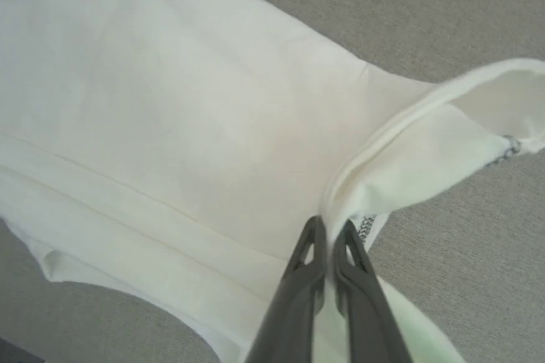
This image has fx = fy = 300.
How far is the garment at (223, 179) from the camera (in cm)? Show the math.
Physical size ≈ 20.0 cm
Endpoints: (186, 323), (270, 5)
Size in the image = √((270 - 186)² + (323 - 5)²) = 329 px
Depth = focal length · physical size / size in the image = 300 · 20.0 / 329 = 18.2 cm
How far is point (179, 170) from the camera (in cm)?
18.0
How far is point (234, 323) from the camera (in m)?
0.175
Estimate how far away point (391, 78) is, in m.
0.187
